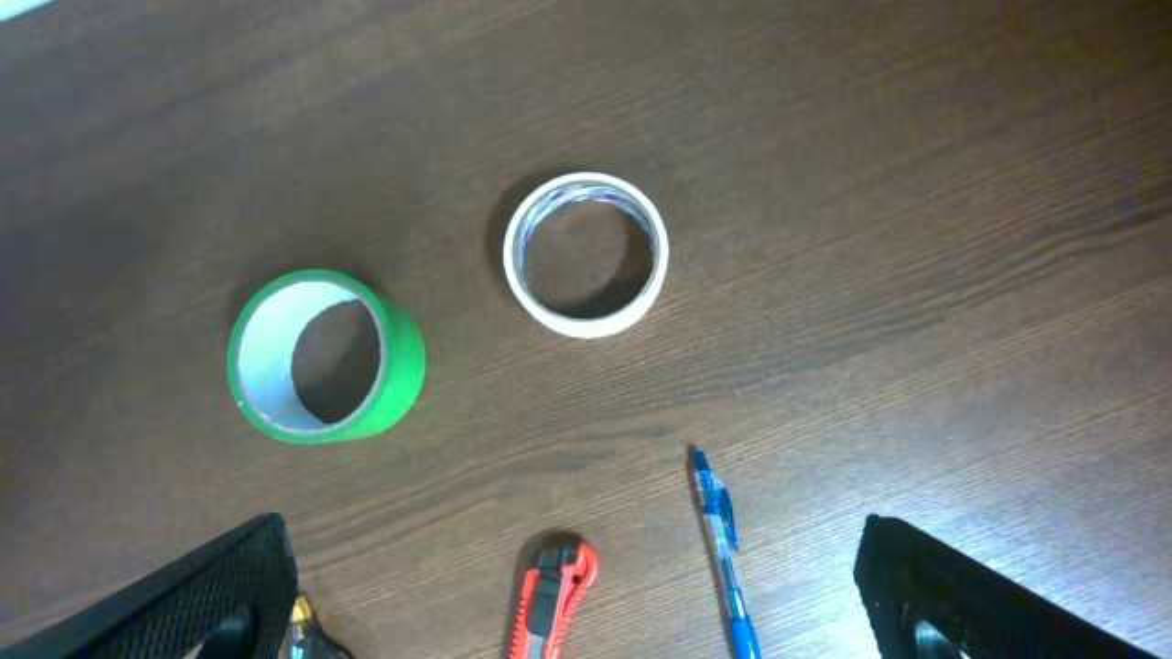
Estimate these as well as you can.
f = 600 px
(1) To shift a zoomed-in viewing window from the red box cutter over to the green tape roll seen at column 306, row 291, would the window move right or left?
Solution: Left.
(2) Which would a vertical shutter slit moving right-to-left across the frame expose first, the red box cutter or the green tape roll seen at column 306, row 291?
Solution: The red box cutter.
